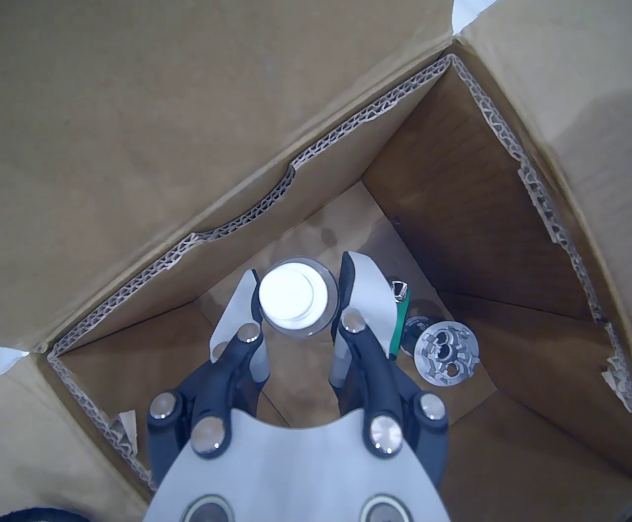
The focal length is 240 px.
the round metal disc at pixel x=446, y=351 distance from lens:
0.199 m
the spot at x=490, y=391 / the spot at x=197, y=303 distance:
0.326 m
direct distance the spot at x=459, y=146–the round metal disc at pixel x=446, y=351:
0.162 m
